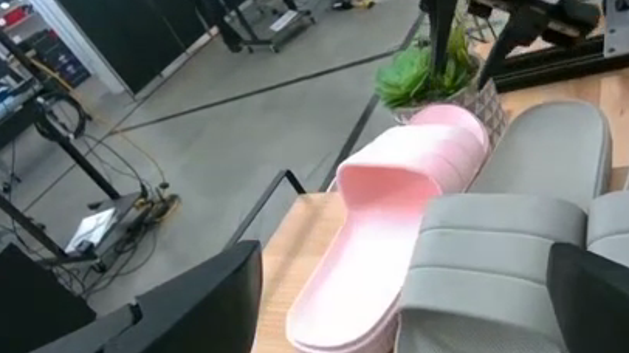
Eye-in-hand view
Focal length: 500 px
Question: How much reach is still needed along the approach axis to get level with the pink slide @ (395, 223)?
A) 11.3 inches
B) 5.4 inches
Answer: A) 11.3 inches

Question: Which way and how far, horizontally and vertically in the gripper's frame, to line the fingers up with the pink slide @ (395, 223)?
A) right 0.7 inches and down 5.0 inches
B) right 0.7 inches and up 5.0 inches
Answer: A) right 0.7 inches and down 5.0 inches

